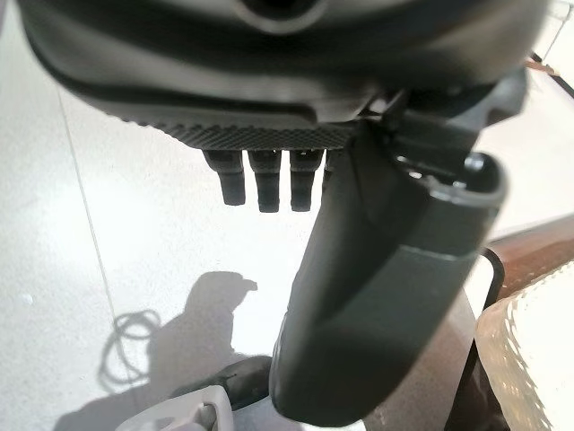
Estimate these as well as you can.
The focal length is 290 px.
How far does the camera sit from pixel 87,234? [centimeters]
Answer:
approximately 52.6 cm
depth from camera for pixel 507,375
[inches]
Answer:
approximately 10.6 in
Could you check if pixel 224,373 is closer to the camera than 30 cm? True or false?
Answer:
false
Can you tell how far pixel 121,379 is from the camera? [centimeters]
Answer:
approximately 45.2 cm
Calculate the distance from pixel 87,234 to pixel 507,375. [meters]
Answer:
approximately 0.633 m
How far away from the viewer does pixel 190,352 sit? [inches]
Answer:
approximately 19.7 in
